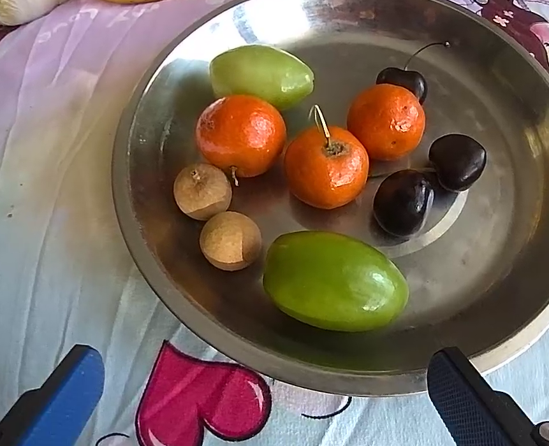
[request] For this image, determine the depth of the broad shiny steel dish seen at <528, 141>.
A: 18 centimetres
B: 11 centimetres
[reply] A
[request] I need to know which of the spot at <269, 146> and the spot at <21, 178> is farther from the camera.
A: the spot at <21, 178>
B: the spot at <269, 146>
[reply] A
[request] What distance is there between the spot at <508, 185> and the broad shiny steel dish seen at <528, 141>?
A: 3 centimetres
B: 7 centimetres
C: 14 centimetres
[reply] A
[request] Say the depth of the spot at <447, 210>.
A: 67 centimetres
B: 18 centimetres
C: 131 centimetres
D: 34 centimetres
[reply] B
[request] I need to know if the spot at <65, 377> is closer than 4 centimetres to the camera.
A: No
B: Yes
[reply] A
